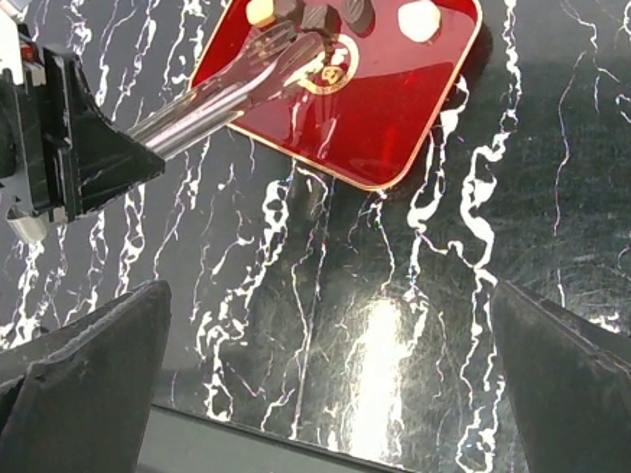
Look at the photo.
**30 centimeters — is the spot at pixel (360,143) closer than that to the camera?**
No.

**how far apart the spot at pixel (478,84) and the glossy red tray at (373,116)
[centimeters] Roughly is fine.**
8 centimeters.

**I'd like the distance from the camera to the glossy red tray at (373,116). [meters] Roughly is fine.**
0.45 meters.

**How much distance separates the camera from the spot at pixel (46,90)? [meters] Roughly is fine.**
0.30 meters.

